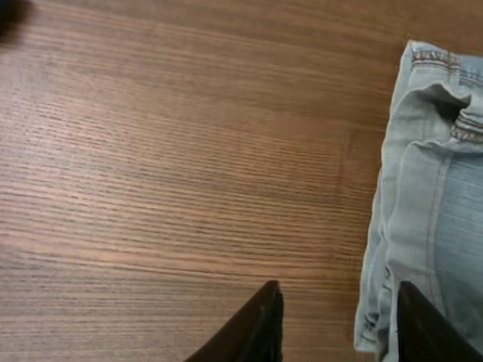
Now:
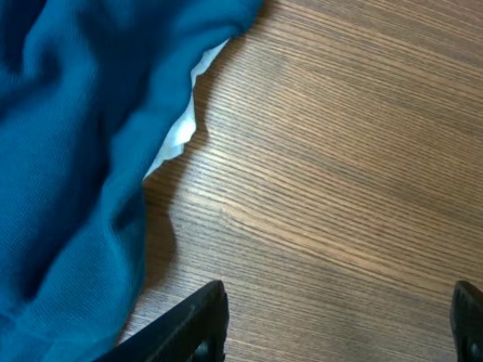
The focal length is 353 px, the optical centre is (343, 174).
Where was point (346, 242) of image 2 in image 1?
[162, 246]
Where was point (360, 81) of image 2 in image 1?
[147, 76]
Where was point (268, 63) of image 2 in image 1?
[31, 72]
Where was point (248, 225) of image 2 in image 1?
[41, 254]
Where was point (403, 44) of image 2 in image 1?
[190, 31]
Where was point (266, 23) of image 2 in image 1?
[21, 28]
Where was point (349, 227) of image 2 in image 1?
[163, 230]
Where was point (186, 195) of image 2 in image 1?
out of view
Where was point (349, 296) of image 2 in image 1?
[177, 302]
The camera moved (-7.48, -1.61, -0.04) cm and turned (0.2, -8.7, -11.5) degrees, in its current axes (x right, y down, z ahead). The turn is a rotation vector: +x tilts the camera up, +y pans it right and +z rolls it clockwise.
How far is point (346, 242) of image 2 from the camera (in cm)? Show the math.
In image 1: (162, 246)
Lens distortion: small
With the camera's turn undone = (162, 246) rotated by (-0.2, 8.7, 11.5) degrees = (215, 213)
Parallax in x = 215 - 346 = -131 px
Pixels from centre = 215 - 343 = -128 px
Depth = (focal length * move right - pixels from centre * move ahead) / parallax = (353 * (-7.48) - (-128) * (-0.04)) / (-131) = (-2640.44 - 5.12) / (-131) = -2645.56 / (-131) = 20.2 cm
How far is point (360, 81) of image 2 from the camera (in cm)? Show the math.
In image 1: (147, 76)
Lens distortion: small
With the camera's turn undone = (147, 76) rotated by (-0.2, 8.7, 11.5) degrees = (233, 54)
Parallax in x = 233 - 360 = -127 px
Pixels from centre = 233 - 343 = -110 px
Depth = (focal length * move right - pixels from centre * move ahead) / parallax = (353 * (-7.48) - (-110) * (-0.04)) / (-127) = (-2640.44 - 4.4) / (-127) = -2644.84 / (-127) = 20.8 cm
